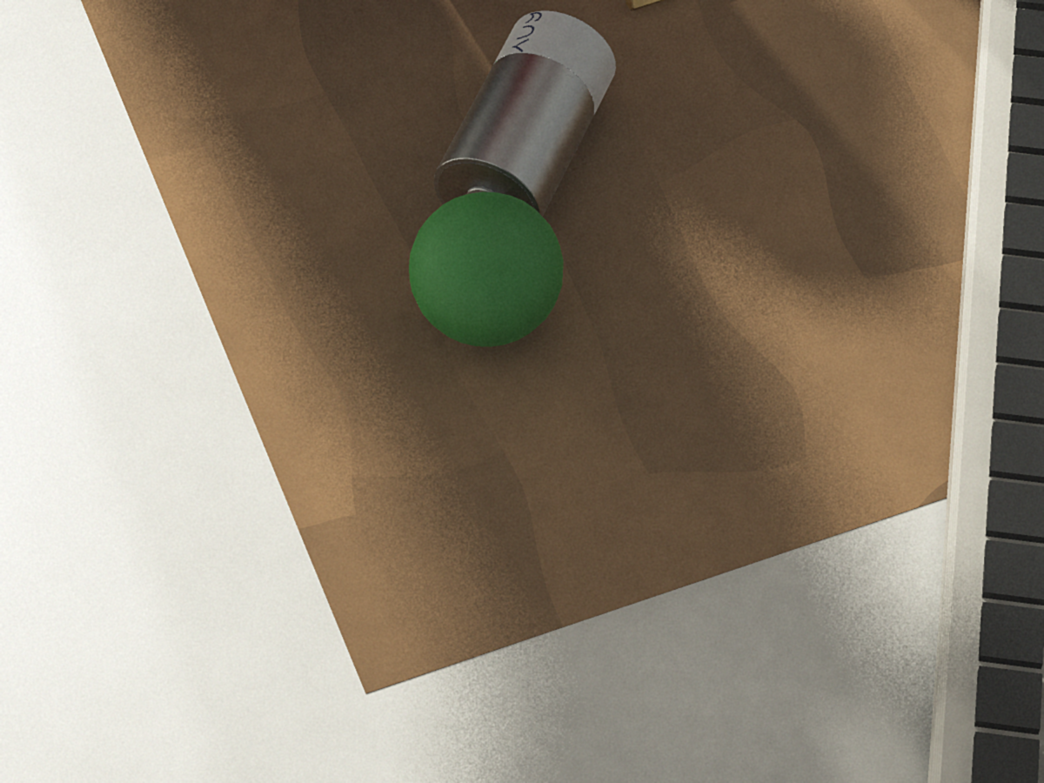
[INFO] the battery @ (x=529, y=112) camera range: 79.4 centimeters.
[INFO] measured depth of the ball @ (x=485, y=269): 75.4 centimeters.
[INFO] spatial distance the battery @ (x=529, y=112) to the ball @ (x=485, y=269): 6.2 centimeters.
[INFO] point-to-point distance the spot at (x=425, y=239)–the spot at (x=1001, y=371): 16.1 centimeters.
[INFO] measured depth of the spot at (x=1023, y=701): 70.4 centimeters.
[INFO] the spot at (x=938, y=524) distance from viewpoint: 75.5 centimeters.
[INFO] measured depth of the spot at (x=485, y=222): 75.8 centimeters.
